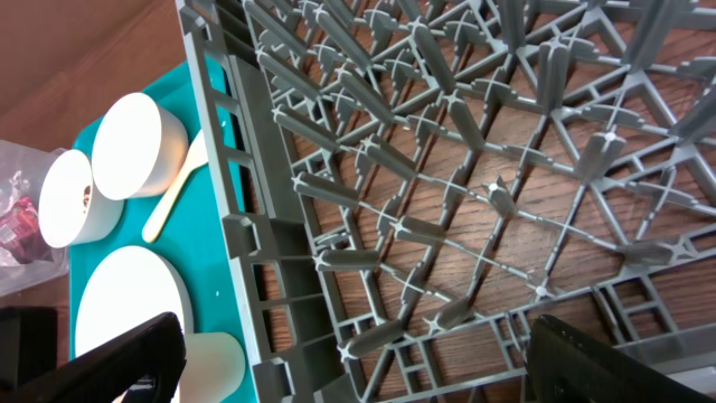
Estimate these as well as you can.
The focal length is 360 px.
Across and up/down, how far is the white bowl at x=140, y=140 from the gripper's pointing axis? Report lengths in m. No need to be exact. It's 0.23 m left and 0.03 m down in the gripper's frame.
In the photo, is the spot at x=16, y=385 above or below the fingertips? The spot at x=16, y=385 appears below the fingertips in the photo.
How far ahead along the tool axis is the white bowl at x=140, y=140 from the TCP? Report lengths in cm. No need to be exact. Estimated 30 cm.
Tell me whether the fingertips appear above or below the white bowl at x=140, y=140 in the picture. The fingertips appear below the white bowl at x=140, y=140 in the picture.
